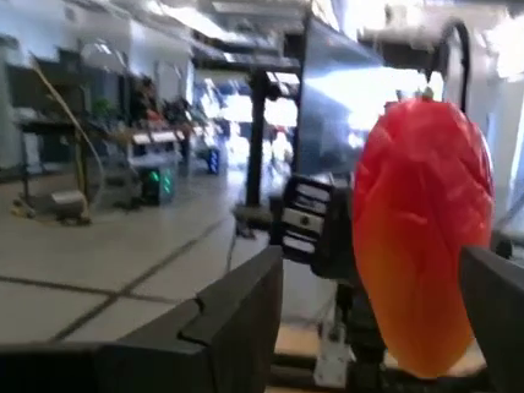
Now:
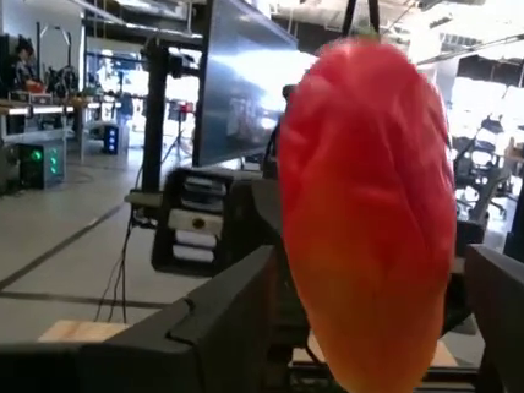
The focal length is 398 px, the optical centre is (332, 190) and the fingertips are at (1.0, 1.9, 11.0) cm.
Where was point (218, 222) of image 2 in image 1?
[319, 221]
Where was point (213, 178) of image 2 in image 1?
[318, 185]
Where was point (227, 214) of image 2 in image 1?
[326, 215]
